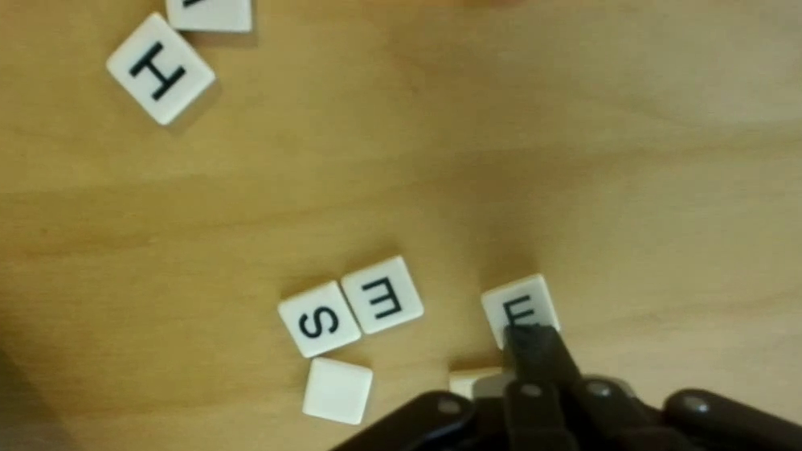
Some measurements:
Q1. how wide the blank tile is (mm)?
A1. 19mm

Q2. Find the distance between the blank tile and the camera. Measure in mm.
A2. 179mm

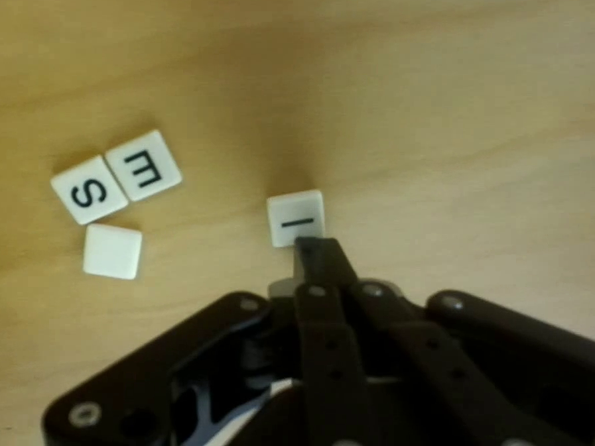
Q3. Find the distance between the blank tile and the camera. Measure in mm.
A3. 170mm

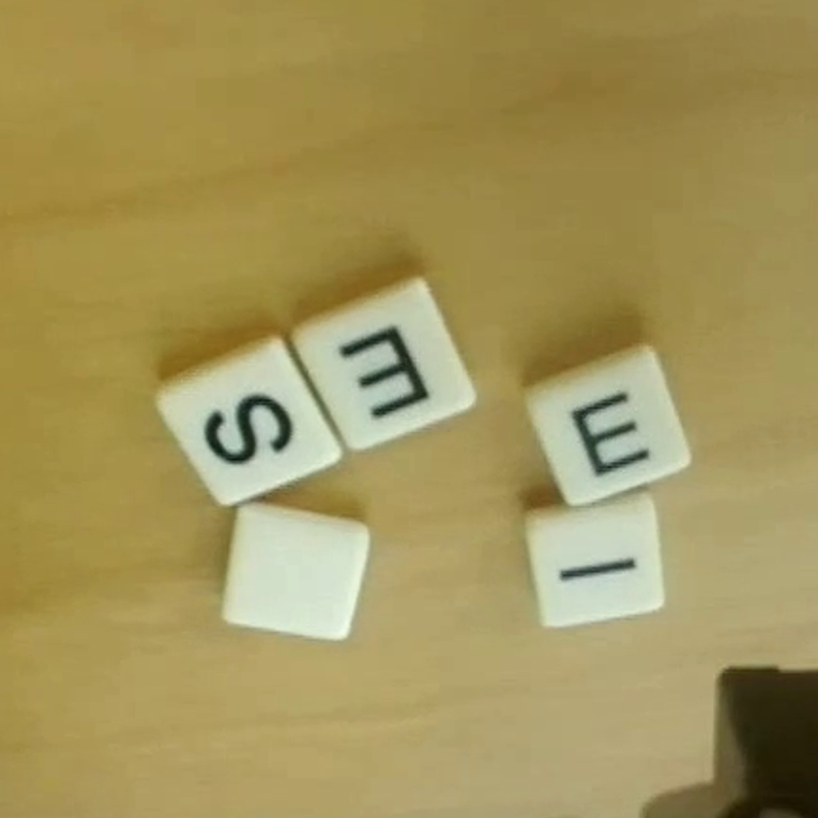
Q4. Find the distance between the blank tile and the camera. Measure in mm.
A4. 197mm

